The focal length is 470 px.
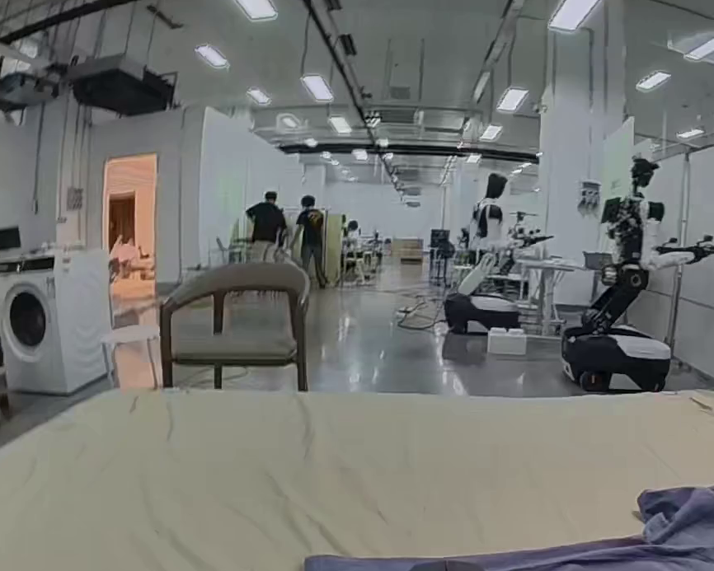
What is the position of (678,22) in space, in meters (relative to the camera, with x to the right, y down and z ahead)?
(4.841, -4.586, 5.661)

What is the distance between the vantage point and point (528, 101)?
7.043 meters

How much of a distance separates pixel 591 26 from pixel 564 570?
7.301 meters

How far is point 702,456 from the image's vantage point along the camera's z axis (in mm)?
715

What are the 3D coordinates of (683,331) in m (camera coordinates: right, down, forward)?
(2.577, 0.291, 3.087)

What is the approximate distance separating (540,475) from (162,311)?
1581 mm

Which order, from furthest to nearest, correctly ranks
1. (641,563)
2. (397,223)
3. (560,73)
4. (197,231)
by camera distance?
(397,223)
(197,231)
(560,73)
(641,563)

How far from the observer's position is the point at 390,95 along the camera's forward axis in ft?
28.147

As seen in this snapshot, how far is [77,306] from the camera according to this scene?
266.8cm

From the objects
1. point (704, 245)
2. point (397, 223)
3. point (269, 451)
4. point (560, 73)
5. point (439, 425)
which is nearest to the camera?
point (269, 451)

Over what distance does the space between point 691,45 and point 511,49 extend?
312.7 cm

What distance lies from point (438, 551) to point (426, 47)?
9.047 metres

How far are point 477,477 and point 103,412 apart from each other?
920 mm

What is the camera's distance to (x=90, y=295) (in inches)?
110.59

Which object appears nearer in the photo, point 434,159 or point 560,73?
point 560,73

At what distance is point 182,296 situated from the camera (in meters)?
1.936

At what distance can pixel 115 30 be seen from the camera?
6.651 meters

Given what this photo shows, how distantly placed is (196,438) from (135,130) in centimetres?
774.4

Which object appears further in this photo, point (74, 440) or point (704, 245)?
point (704, 245)

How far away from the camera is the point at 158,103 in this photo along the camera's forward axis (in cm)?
705.6

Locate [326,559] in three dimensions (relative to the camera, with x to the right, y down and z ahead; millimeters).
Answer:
(-49, 335, 512)

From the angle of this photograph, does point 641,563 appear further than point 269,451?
No

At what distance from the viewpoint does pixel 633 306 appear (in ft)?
13.140
